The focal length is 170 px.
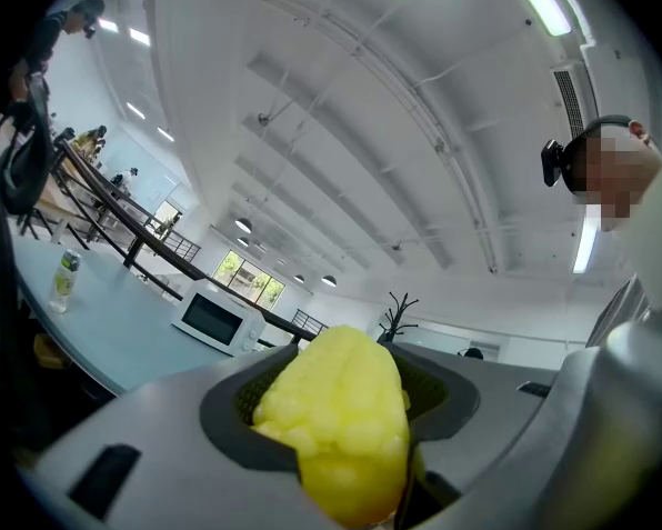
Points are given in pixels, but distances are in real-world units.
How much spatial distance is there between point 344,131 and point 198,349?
3.028 m

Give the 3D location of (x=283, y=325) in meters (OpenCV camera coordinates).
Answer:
(-0.374, 0.474, 1.265)

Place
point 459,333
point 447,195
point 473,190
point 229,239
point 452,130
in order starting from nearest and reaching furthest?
point 452,130 → point 473,190 → point 447,195 → point 459,333 → point 229,239

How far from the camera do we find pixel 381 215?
12.007 feet

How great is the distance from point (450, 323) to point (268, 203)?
647.7cm

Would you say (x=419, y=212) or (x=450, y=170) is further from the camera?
(x=419, y=212)

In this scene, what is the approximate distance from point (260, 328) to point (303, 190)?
4.137 metres

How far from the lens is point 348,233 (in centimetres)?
508.1

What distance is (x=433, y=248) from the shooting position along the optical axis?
335.3 centimetres

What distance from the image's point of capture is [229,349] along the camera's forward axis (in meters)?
0.750

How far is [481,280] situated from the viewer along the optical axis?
3071 mm

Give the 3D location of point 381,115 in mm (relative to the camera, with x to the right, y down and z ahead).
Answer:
(657, -2020, 1744)

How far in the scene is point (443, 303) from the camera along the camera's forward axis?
362.0 centimetres

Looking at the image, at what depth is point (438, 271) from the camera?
4106 millimetres

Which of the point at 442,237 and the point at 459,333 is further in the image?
the point at 459,333

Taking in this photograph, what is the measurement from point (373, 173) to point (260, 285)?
7.031m

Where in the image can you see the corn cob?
(333,419)

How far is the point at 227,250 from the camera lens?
7.058 meters
